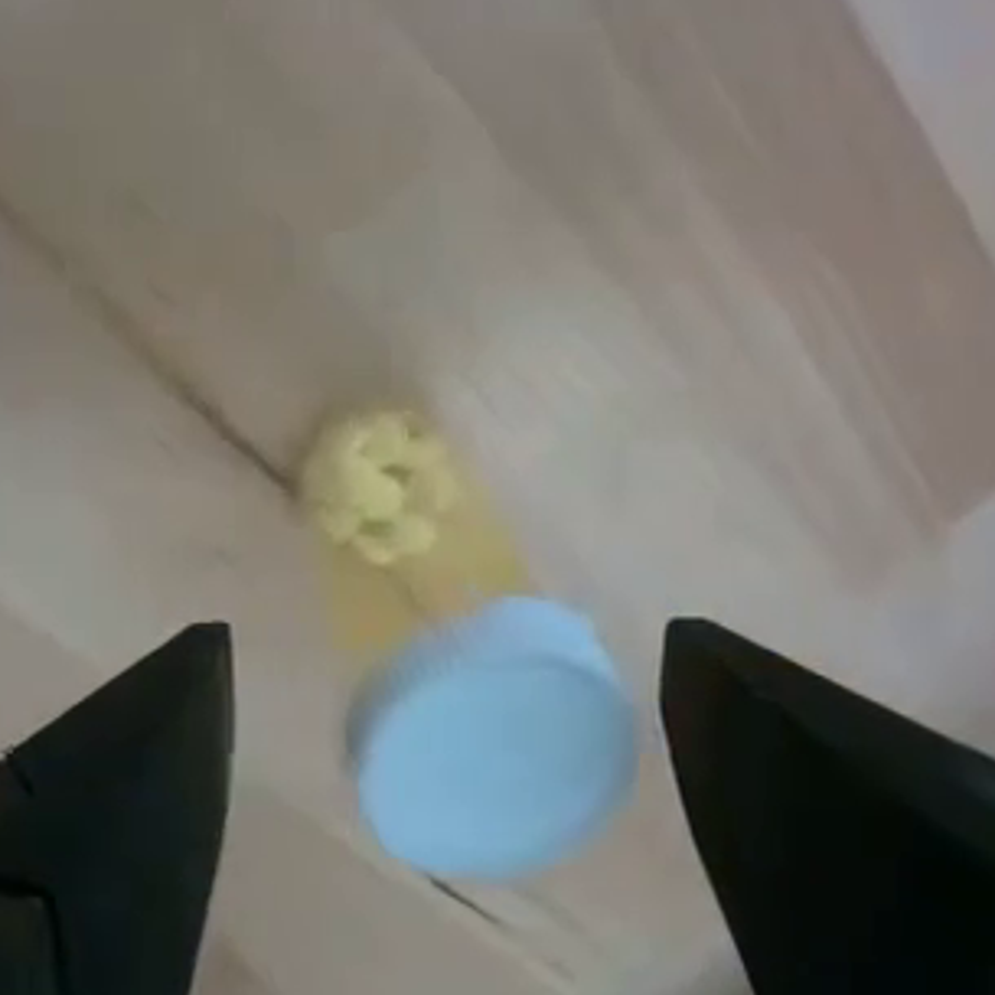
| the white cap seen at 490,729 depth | 0.09 meters |
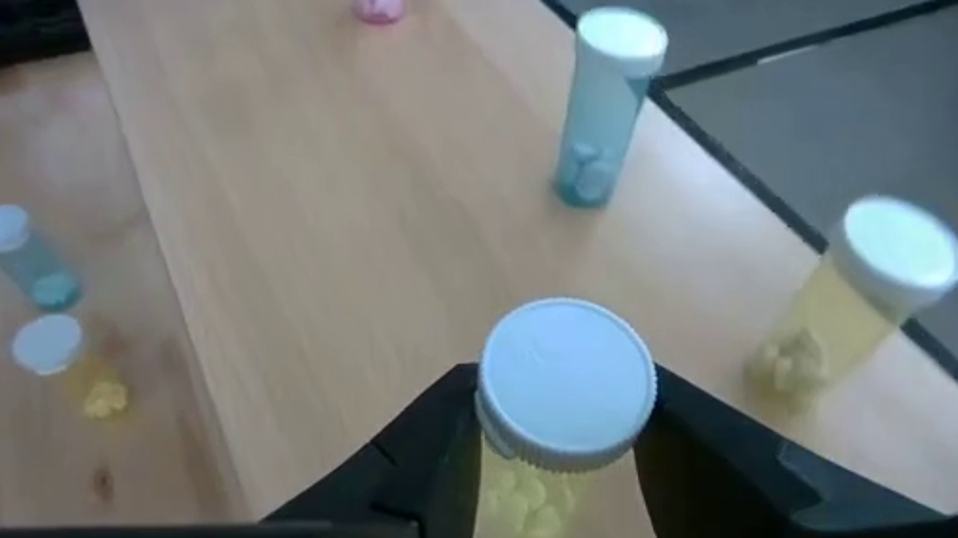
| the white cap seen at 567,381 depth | 0.09 meters |
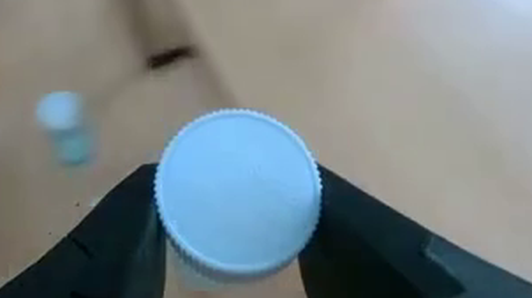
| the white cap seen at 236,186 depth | 0.09 meters |
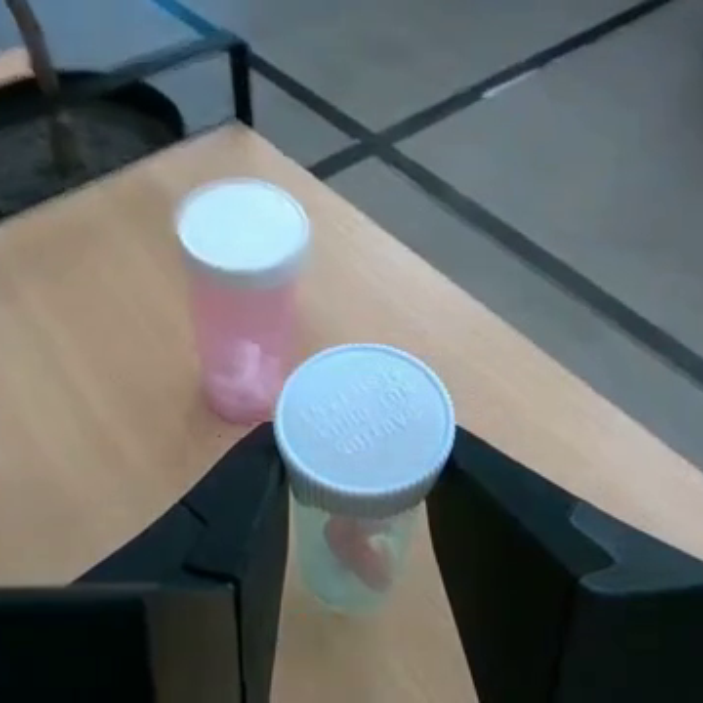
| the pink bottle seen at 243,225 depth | 0.13 meters |
